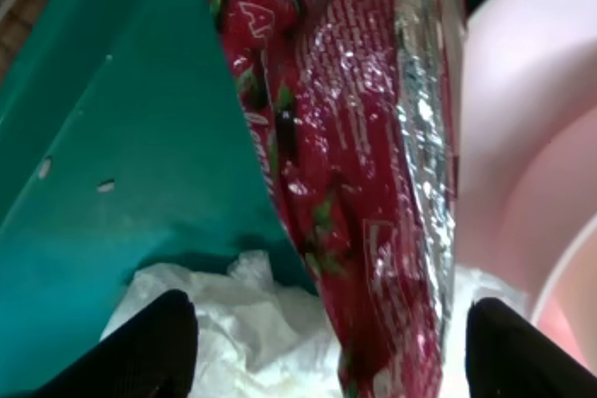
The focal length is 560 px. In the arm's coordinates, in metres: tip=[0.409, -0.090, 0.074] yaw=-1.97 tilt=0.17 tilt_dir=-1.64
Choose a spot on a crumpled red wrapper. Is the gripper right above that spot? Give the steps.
Crumpled red wrapper: at (350, 140)
Spot straight below the gripper: (309, 223)
Offset right in the picture ≈ 0.009 m
Offset up in the picture ≈ 0.019 m
Picture right, in the arm's axes = (cos(yaw), sin(yaw)) = (cos(-1.97), sin(-1.97)) = (-0.389, -0.921)
Picture up, in the arm's axes = (-sin(yaw), cos(yaw)) = (0.921, -0.389)
Move = offset right × picture right + offset up × picture up = 0.009 × (-0.389, -0.921) + 0.019 × (0.921, -0.389) = (0.014, -0.016) m
Goal = tip + move = (0.409, -0.090) + (0.014, -0.016) = (0.423, -0.106) m
Distance to move = √(0.014² + (-0.016)²) = 0.021 m
Lined up (within 0.02 m)? 0.021 ≥ 0.02, so no
